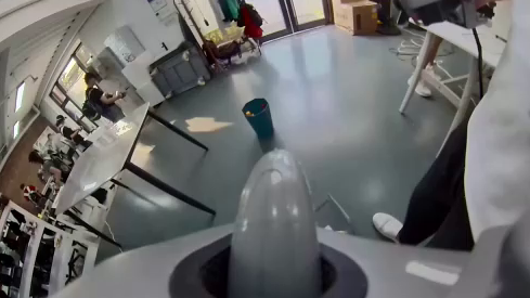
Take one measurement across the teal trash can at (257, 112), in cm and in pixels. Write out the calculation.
Actual size: about 35.6 cm
Endpoints: (251, 99), (270, 138)
Apparent size = sqrt((270 - 251)^2 + (138 - 99)^2) = 43 px
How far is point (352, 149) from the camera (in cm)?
100.9
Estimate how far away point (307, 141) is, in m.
1.182
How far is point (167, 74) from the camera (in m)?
2.564
